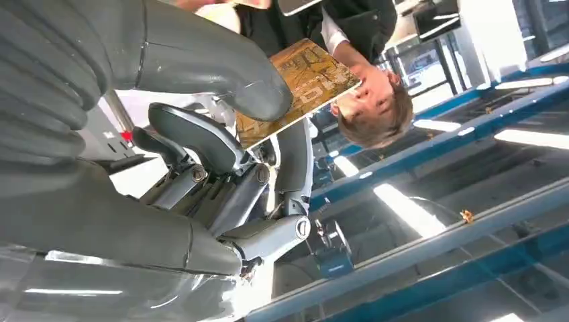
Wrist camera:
Let me know the depth of the spot at pixel 468,219. (in feet) Just the number. 7.7
the spot at pixel 441,241 vs the spot at pixel 111,137, which is further away spot at pixel 441,241
i need the depth for the spot at pixel 453,237
(in feet) Just the number. 7.6
Of the two, the spot at pixel 332,197 and the spot at pixel 390,298, which is closest to the camera? spot at pixel 390,298
I need the actual distance from the spot at pixel 332,197 to the spot at pixel 390,298, not the on-screen one. (in feet) Just the number. 6.8
Depth to the spot at pixel 406,251, please. (in feet) Just the number. 7.7
